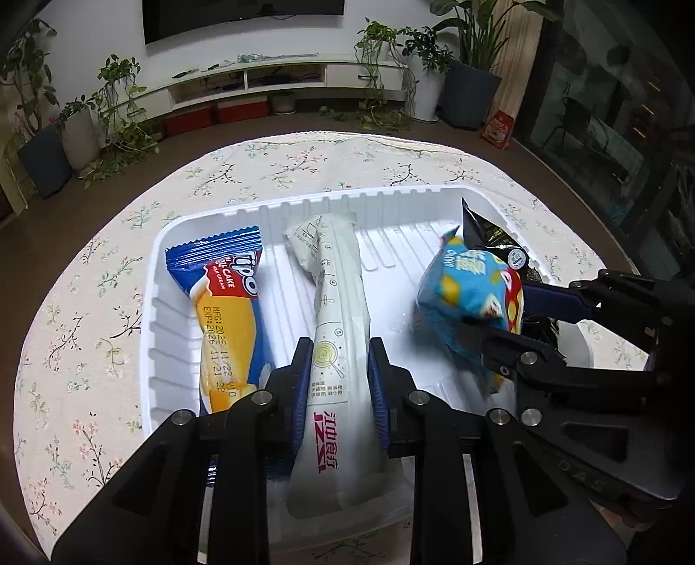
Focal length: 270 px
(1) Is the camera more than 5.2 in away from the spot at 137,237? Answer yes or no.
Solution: Yes
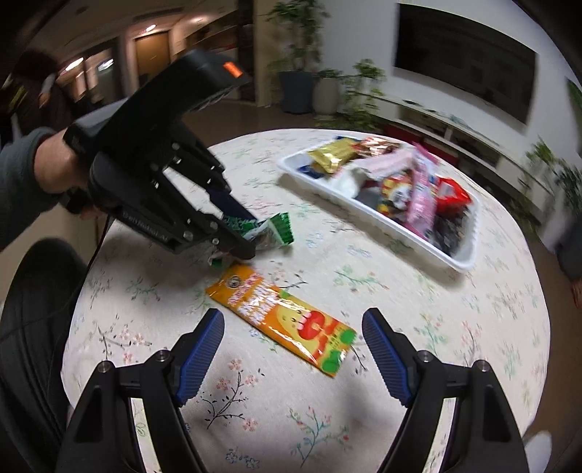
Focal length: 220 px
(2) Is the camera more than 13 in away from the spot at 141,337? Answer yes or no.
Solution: No
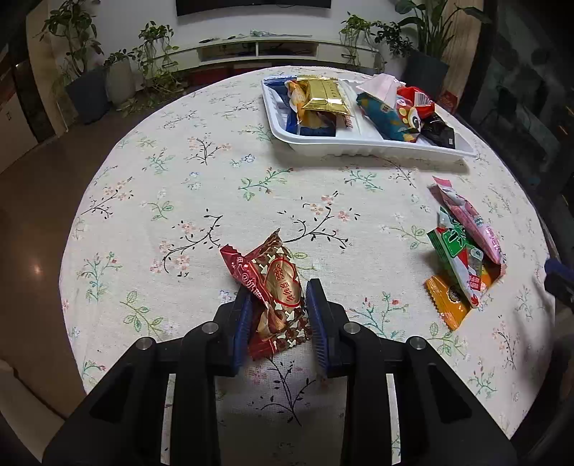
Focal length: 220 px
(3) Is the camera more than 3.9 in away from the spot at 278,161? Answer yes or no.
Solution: Yes
